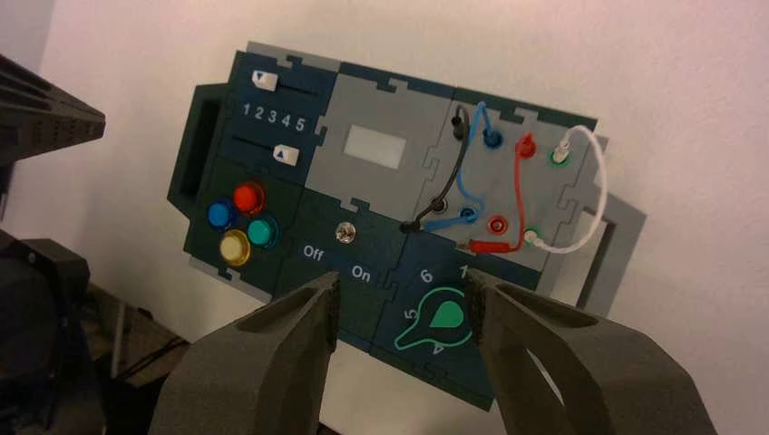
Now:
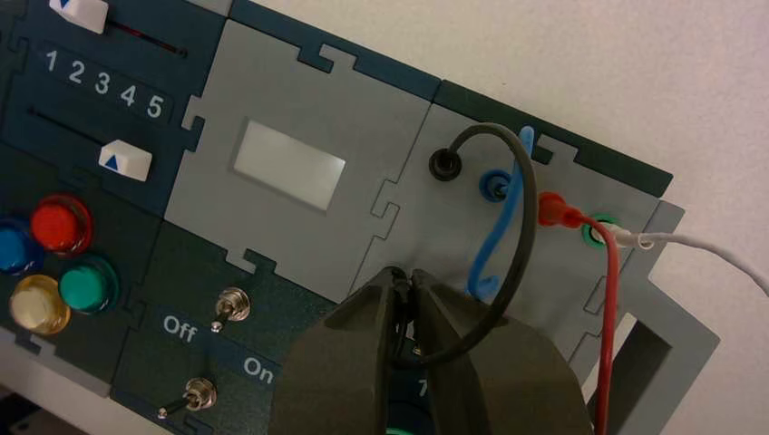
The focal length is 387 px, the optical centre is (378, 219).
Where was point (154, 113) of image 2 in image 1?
[300, 128]
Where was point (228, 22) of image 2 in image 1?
[339, 74]
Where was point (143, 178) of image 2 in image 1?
[294, 163]
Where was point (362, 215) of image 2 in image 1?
[417, 168]
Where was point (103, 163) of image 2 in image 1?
[276, 155]
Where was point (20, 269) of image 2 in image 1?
[224, 226]
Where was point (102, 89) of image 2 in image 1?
[272, 119]
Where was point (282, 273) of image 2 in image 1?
[373, 209]
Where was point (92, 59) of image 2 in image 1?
[267, 105]
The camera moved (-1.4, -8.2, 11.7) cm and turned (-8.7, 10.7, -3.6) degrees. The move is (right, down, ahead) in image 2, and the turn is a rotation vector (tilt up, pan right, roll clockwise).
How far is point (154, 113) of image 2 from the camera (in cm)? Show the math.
In image 1: (300, 128)
Lens distortion: small
With the camera's turn undone = (300, 128) rotated by (8.7, -10.7, 3.6) degrees = (223, 48)
Disparity in x = 223 − 154 = 69 px
Pixels from centre = 223 − 378 = -155 px
Depth = (focal length × move right − pixels from centre × move ahead) / disparity = (387 × (-1.4) − (-155) × 11.7) / 69 = (-541.8 − (-1813.5)) / 69 = 1271.7 / 69 = 18.4 cm
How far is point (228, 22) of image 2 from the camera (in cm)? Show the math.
In image 1: (339, 74)
Lens distortion: small
With the camera's turn undone = (339, 74) rotated by (8.7, -10.7, 3.6) degrees = (270, -10)
Disparity in x = 270 − 228 = 42 px
Pixels from centre = 270 − 378 = -108 px
Depth = (focal length × move right − pixels from centre × move ahead) / disparity = (387 × (-1.4) − (-108) × 11.7) / 42 = (-541.8 − (-1263.6)) / 42 = 721.8 / 42 = 17.2 cm
